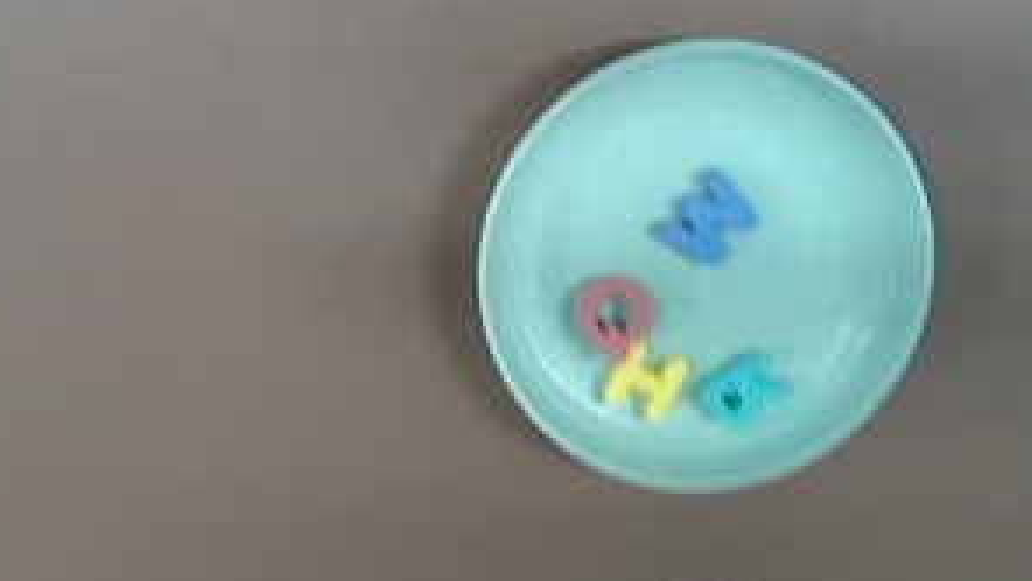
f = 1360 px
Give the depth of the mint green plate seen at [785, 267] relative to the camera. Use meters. 0.609m
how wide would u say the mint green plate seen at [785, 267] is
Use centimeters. 19.9cm
